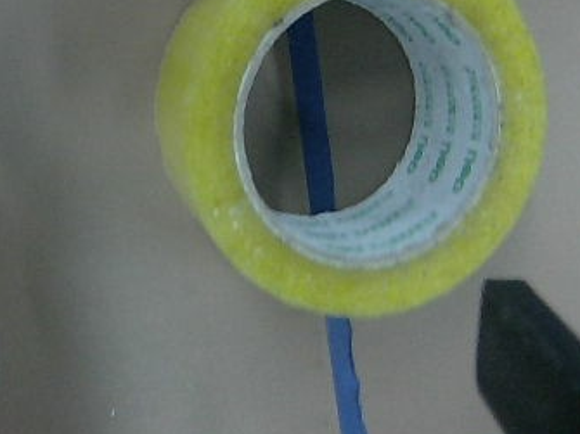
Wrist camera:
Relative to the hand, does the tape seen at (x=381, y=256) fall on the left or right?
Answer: Right, I think.
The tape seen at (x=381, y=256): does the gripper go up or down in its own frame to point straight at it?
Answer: Move the gripper down.
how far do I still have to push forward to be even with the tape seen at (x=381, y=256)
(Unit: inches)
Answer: Approximately 3.0 in.
